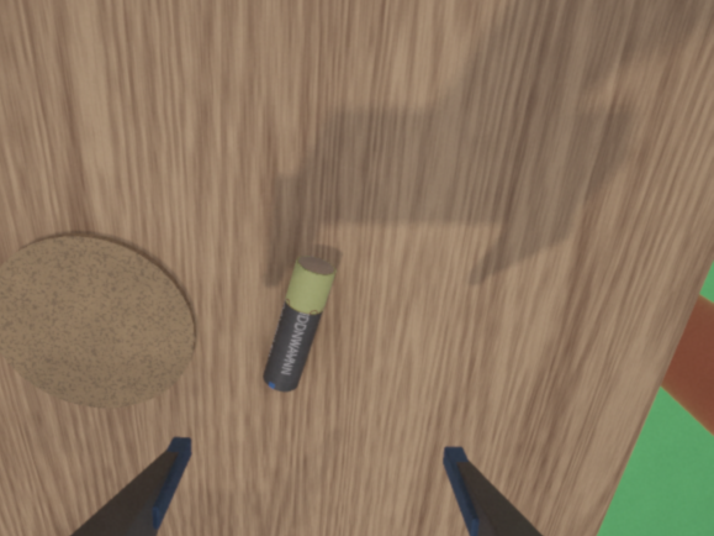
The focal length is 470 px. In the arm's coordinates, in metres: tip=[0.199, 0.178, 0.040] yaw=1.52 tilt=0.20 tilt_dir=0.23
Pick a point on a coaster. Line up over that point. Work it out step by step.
Coaster: pixel (91, 320)
Where the gripper would land: (312, 338)
Error right in the image ~ -0.104 m
Error up in the image ~ 0.003 m
Image right, in the arm's axes = (cos(yaw), sin(yaw)) = (cos(1.52), sin(1.52)) = (0.051, 0.999)
Image up, in the arm's axes = (-sin(yaw), cos(yaw)) = (-0.999, 0.051)
Move = error right * image right + error up * image up = -0.104 * (0.051, 0.999) + 0.003 * (-0.999, 0.051) = (-0.008, -0.104) m
New position = tip + move = (0.199, 0.178) + (-0.008, -0.104) = (0.191, 0.074) m
Distance to move = sqrt((-0.008)**2 + (-0.104)**2) = 0.104 m
Lined up before the move (within 0.02 m)? 0.104 >= 0.02, so no
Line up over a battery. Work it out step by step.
Battery: pixel (299, 322)
Where the gripper would land: (312, 338)
Error right in the image ~ -0.007 m
Error up in the image ~ 0.011 m
Image right, in the arm's axes = (cos(yaw), sin(yaw)) = (cos(1.52), sin(1.52)) = (0.051, 0.999)
Image up, in the arm's axes = (-sin(yaw), cos(yaw)) = (-0.999, 0.051)
Move = error right * image right + error up * image up = -0.007 * (0.051, 0.999) + 0.011 * (-0.999, 0.051) = (-0.011, -0.006) m
New position = tip + move = (0.199, 0.178) + (-0.011, -0.006) = (0.188, 0.172) m
Distance to move = sqrt((-0.011)**2 + (-0.006)**2) = 0.013 m
Lined up before the move (within 0.02 m)? 0.013 < 0.02, so yes
